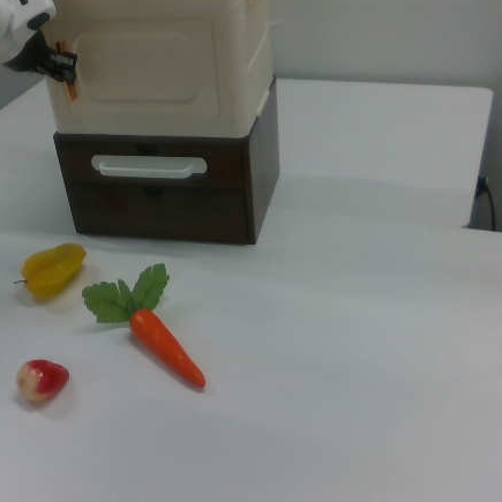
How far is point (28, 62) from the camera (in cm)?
100.2
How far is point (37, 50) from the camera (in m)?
0.999
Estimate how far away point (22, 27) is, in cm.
93.1
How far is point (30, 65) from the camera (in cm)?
101.0
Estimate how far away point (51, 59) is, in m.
1.029
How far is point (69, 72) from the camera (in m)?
1.057
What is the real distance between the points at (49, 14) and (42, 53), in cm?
8.1
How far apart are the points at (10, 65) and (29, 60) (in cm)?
2.7
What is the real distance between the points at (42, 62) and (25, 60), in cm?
5.3
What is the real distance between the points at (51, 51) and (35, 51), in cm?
4.1
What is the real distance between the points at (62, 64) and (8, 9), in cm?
14.8
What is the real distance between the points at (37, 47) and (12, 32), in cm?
7.2
